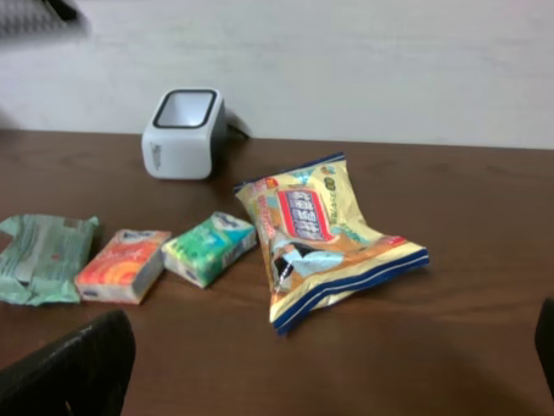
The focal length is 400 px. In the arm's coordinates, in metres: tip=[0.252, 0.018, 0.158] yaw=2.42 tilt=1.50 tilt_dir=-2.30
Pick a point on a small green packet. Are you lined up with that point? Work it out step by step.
Small green packet: at (29, 277)
Where the gripper would land, going straight down: below the image
Gap right in the image ≈ -0.236 m
Gap up in the image ≈ 0.172 m
Image right, in the arm's axes = (cos(yaw), sin(yaw)) = (cos(2.42), sin(2.42)) = (-0.751, 0.661)
Image up, in the arm's axes = (-sin(yaw), cos(yaw)) = (-0.661, -0.751)
Move = gap right · image right + gap up · image up = -0.236 · (-0.751, 0.661) + 0.172 · (-0.661, -0.751) = (0.064, -0.285) m
Target = tip + move = (0.252, 0.018) + (0.064, -0.285) = (0.316, -0.267) m
Length of the move = √(0.064² + (-0.285)²) = 0.292 m
Lined up (within 0.02 m)? 0.292 ≥ 0.02, so no
